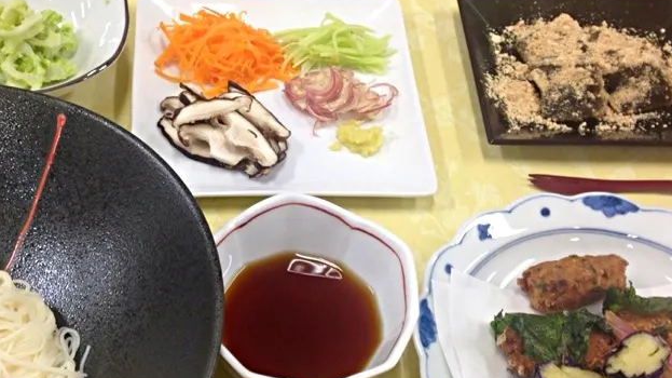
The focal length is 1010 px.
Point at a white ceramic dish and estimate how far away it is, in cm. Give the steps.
Pixel: (302, 143)
Edges: (134, 50), (429, 149)
Apparent size = sqrt((429 - 134)**2 + (149 - 50)**2) = 311 px
True size ~ 16.9 cm
Depth = focal length * true size / apparent size = 1010 * 16.9 / 311 = 54.9 cm
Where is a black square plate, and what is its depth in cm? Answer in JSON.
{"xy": [633, 15], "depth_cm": 61.0}
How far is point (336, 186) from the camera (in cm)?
52.2
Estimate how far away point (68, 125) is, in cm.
44.4
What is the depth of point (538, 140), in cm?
53.7
